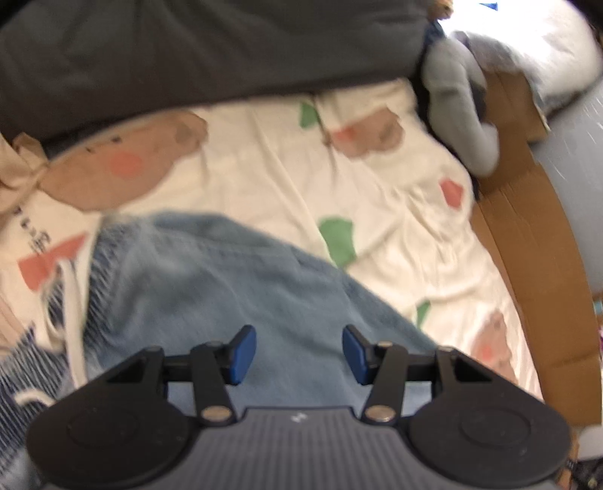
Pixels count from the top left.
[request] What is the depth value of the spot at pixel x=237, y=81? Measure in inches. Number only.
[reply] 11.3
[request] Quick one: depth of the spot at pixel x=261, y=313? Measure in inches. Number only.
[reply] 9.5
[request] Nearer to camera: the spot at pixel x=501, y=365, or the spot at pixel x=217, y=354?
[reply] spot at pixel x=217, y=354
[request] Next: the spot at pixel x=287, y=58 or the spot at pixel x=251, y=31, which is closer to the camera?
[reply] spot at pixel x=251, y=31
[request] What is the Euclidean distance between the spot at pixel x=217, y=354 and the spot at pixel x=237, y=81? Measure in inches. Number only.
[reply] 12.9
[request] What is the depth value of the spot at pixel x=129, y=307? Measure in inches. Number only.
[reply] 6.8
